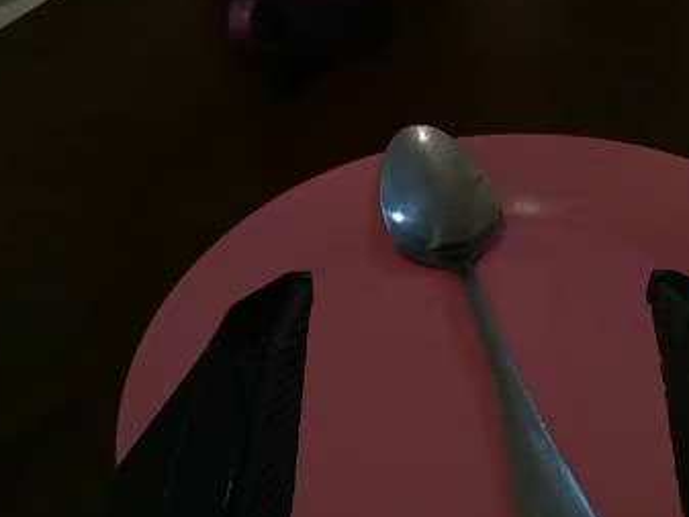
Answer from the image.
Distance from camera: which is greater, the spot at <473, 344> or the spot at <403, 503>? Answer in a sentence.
Between the spot at <473, 344> and the spot at <403, 503>, the one lying at greater depth is the spot at <473, 344>.
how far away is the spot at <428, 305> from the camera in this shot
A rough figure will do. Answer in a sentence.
Seen from the camera, the spot at <428, 305> lies at a depth of 26 centimeters.
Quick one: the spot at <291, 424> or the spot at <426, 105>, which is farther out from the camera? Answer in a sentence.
Between the spot at <426, 105> and the spot at <291, 424>, the object deeper in the scene is the spot at <426, 105>.
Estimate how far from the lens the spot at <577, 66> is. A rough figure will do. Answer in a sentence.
Relative to the camera, the spot at <577, 66> sits at a depth of 38 centimeters.
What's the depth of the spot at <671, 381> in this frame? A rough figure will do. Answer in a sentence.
Judging by eye, the spot at <671, 381> is 10 centimeters from the camera.
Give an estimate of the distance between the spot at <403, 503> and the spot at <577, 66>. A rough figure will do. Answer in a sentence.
Going straight from the spot at <403, 503> to the spot at <577, 66> covers 25 centimeters.
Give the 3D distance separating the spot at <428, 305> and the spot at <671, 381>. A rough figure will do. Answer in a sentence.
The spot at <428, 305> and the spot at <671, 381> sit about 16 centimeters from each other.
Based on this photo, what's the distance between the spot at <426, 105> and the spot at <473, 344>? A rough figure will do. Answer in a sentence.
The distance separating the spot at <426, 105> and the spot at <473, 344> is roughly 17 centimeters.
